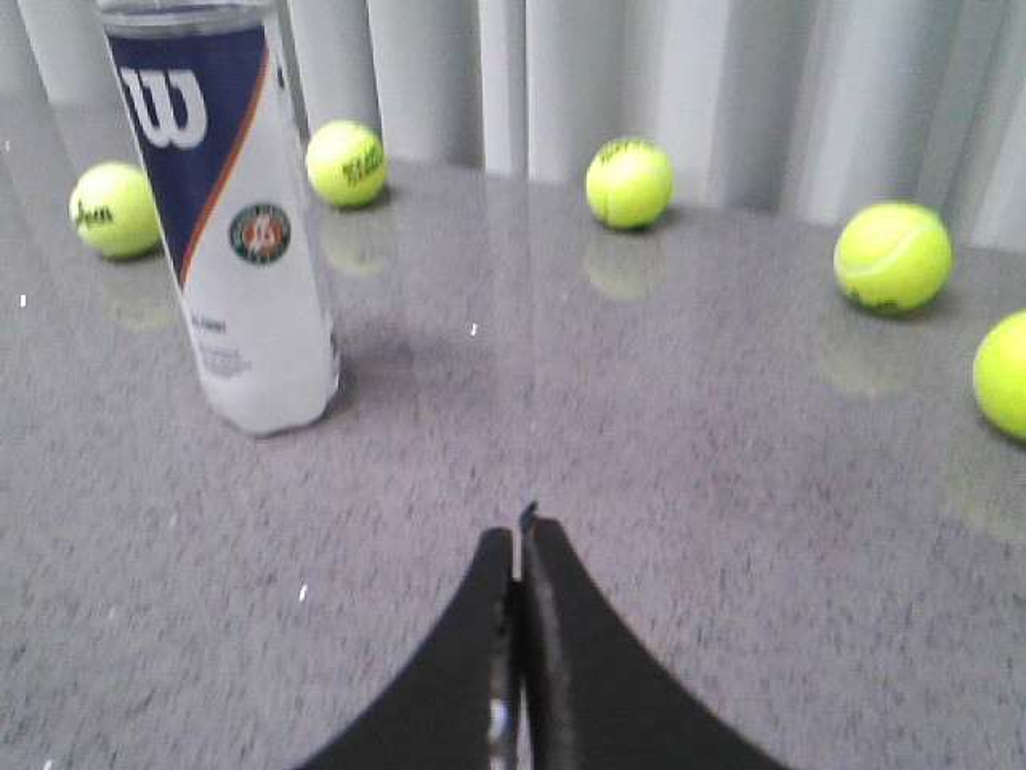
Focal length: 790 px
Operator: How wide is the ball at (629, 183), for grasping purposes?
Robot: That'd be about 2.6 in.
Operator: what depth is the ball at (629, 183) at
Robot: 23.8 in, roughly.
